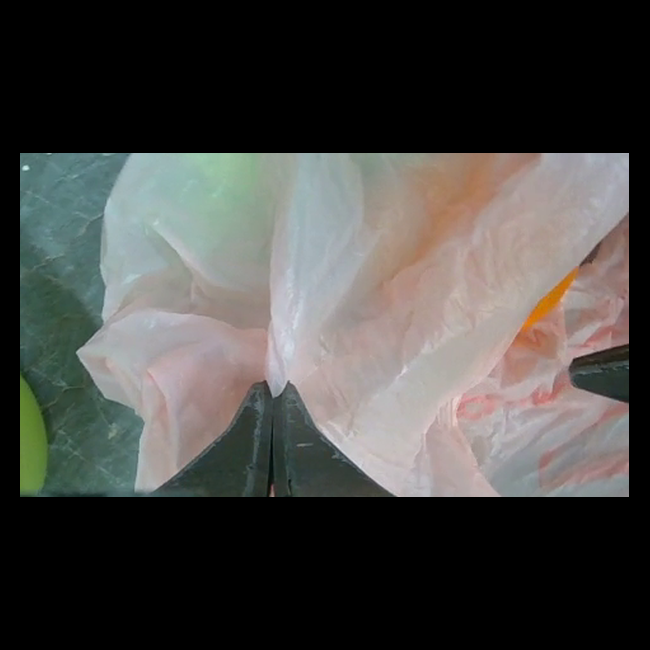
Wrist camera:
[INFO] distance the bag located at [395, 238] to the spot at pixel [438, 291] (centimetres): 2.2
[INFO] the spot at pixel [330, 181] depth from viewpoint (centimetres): 15.6
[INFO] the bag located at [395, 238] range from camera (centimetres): 16.1
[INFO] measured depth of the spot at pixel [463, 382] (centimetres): 15.4
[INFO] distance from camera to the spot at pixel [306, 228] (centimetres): 15.1
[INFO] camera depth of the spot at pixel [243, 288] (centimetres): 16.5
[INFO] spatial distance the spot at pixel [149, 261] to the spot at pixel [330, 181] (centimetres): 6.2
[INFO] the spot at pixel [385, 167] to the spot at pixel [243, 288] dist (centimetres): 5.6
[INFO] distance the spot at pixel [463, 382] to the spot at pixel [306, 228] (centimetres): 6.0
